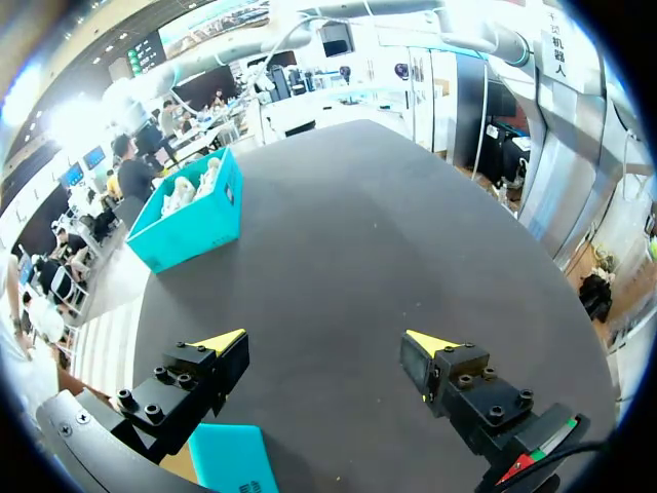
is the shoebox at (196, 211) nearer to camera compared to pixel (180, 130)
[A] Yes
[B] No
[A] Yes
How far into the scene is pixel (503, 269), counting from the camera?
[A] 0.151 m
[B] 0.307 m
[B] 0.307 m
Distance from camera: which is greater, pixel (287, 197) or pixel (348, 144)?
[A] pixel (287, 197)
[B] pixel (348, 144)
[B] pixel (348, 144)
Which sits further from the lens, pixel (395, 109) or pixel (438, 268)?
[A] pixel (438, 268)
[B] pixel (395, 109)
[B] pixel (395, 109)
Find out if pixel (382, 259) is farther than 0.8 m from the camera
[A] No
[B] Yes
[A] No
